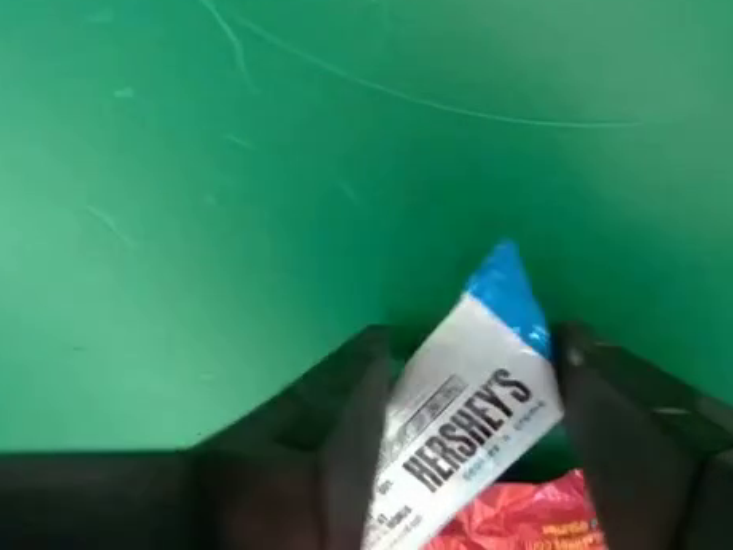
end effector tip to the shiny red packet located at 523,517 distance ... 3.6 centimetres
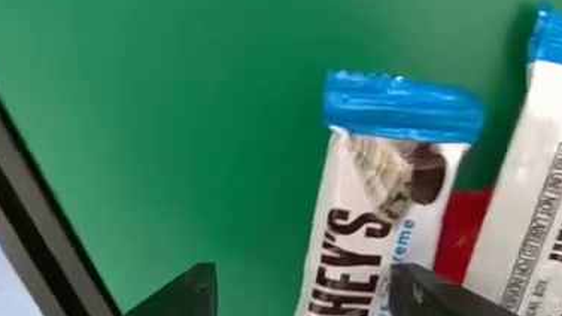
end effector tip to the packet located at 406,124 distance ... 4.1 centimetres
